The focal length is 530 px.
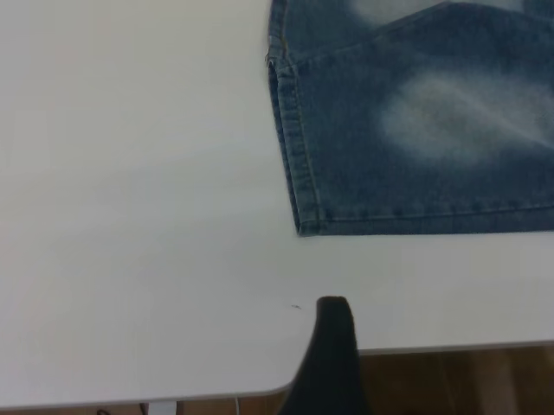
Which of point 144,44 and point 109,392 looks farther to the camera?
point 144,44

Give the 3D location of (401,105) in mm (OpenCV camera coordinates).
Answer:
(104, -95, 470)

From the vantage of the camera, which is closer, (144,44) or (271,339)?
(271,339)

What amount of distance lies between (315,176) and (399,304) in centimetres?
12.6

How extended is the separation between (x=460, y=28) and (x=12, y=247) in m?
0.43

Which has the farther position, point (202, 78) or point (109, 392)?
point (202, 78)

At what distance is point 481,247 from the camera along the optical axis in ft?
1.36

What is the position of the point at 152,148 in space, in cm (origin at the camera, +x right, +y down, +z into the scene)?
(-11.7, -5.8, 47.7)

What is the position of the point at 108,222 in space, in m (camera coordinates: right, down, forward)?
(-0.145, 0.008, 0.442)

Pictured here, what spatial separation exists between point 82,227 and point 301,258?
0.18 metres

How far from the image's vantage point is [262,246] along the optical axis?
16.70 inches

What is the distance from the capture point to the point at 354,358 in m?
0.10

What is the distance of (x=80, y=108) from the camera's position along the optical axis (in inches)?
19.91

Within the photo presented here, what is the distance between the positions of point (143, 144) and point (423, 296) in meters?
0.28

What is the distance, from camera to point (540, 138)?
1.472 ft

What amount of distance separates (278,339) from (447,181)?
189 millimetres

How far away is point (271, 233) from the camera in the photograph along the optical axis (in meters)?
0.43

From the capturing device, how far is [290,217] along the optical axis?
0.44m

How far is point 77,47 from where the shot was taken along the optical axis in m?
0.55

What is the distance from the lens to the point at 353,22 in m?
0.51

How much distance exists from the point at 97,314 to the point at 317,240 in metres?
0.18
